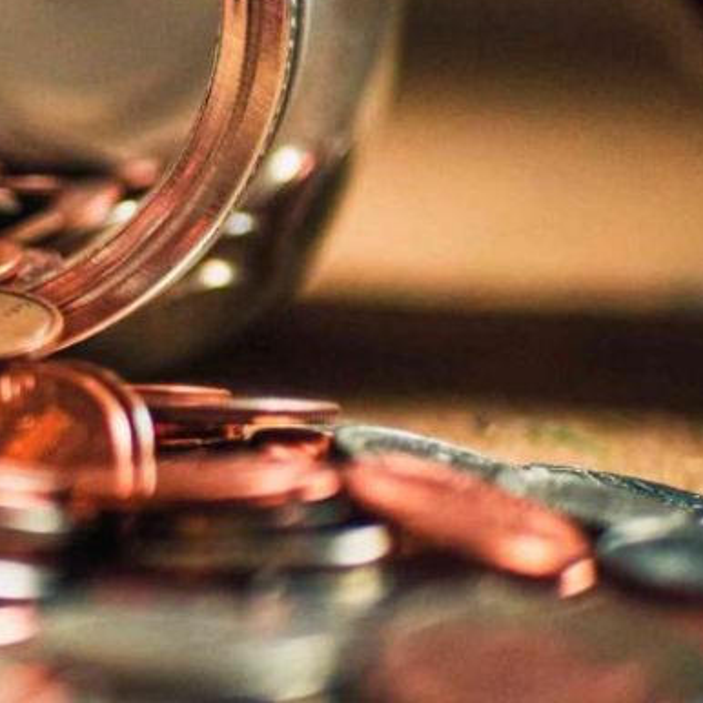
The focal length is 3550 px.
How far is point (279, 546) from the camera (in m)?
0.29
